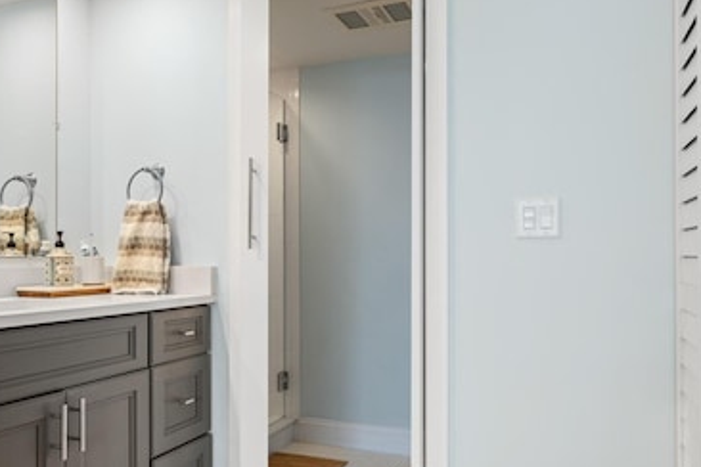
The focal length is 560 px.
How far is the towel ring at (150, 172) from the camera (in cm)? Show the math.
Endpoints: (126, 184), (164, 184)
Real span ≈ 14.9 cm
Apparent span = 164 − 126 = 38 px
Distance = focal length × real span ÷ apparent span = 560 × 14.9 ÷ 38 = 219.6 cm
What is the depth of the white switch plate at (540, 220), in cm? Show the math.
Endpoints: (515, 218), (559, 218)
Real span ≈ 13.2 cm
Apparent span = 559 − 515 = 44 px
Distance = focal length × real span ÷ apparent span = 560 × 13.2 ÷ 44 = 168.0 cm
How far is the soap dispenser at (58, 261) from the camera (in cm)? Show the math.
Endpoints: (59, 230), (60, 286)
Real span ≈ 21.1 cm
Apparent span = √((60 − 59)² + (286 − 230)²) = 56 px
Distance = focal length × real span ÷ apparent span = 560 × 21.1 ÷ 56 = 211.0 cm
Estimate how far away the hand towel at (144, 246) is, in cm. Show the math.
Endpoints: (143, 200), (140, 293)
Real span ≈ 35.1 cm
Apparent span = √((143 − 140)² + (293 − 200)²) = 93 px
Distance = focal length × real span ÷ apparent span = 560 × 35.1 ÷ 93 = 211.4 cm
